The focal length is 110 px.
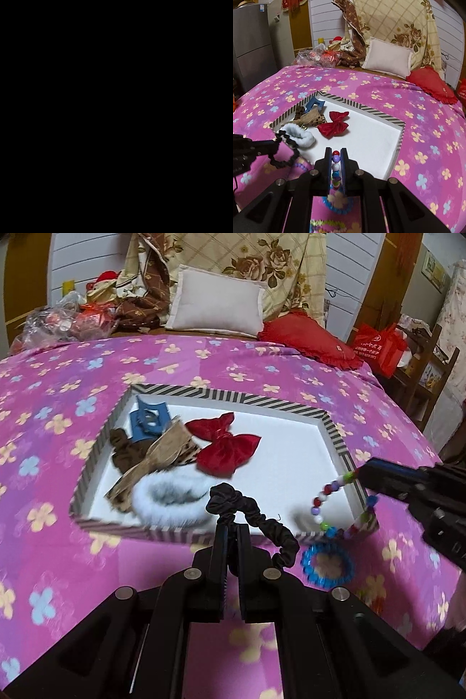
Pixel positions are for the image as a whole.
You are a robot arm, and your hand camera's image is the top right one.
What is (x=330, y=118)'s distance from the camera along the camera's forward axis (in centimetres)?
33.4

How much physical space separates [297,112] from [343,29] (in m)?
1.077

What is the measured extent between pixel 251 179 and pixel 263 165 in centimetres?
5.8

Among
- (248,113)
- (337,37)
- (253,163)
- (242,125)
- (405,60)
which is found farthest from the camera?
(337,37)

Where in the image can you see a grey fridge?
(249,45)

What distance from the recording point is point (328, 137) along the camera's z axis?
0.925 ft

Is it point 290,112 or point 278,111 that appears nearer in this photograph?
point 290,112

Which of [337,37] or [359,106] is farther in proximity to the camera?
[337,37]

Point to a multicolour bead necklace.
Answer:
[335,166]

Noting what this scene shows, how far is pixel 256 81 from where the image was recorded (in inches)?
37.49

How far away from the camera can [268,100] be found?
411mm

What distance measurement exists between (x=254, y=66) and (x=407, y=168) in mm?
1581

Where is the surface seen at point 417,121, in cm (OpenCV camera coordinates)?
(25.4, 1.3, 34.9)

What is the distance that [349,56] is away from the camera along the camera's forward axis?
838mm

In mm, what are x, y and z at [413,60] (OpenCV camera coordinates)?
(595, -503, 777)

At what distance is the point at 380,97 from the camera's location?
1.480 feet

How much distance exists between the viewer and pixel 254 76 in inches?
35.03

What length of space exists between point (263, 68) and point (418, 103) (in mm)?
1599

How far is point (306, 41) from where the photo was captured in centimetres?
106.3
